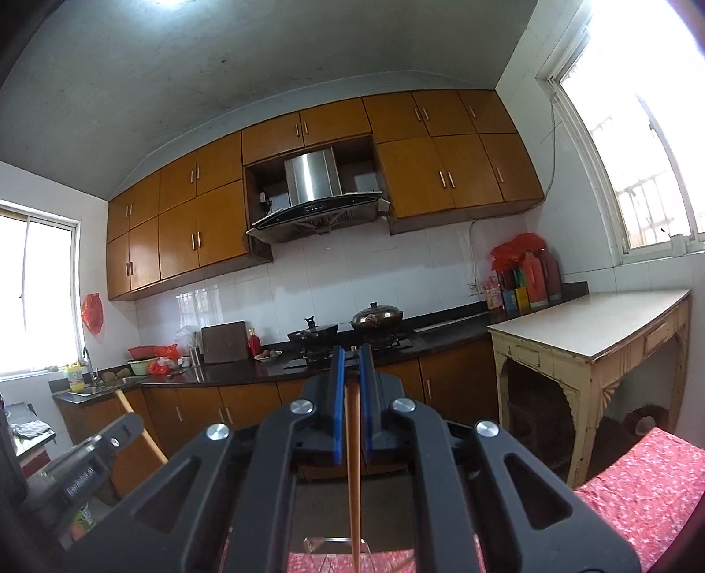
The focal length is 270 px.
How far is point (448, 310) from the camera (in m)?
1.79
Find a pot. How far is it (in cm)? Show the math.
Location: (378, 317)
Endpoints: (354, 316), (402, 316)
Apparent size = 402 - 354 = 48 px
Physical size ~ 27.4 cm
Distance = focal length * physical size / apparent size = 270 * 27.4 / 48 = 154.1 cm
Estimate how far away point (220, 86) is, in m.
1.32
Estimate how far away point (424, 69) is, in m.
1.45
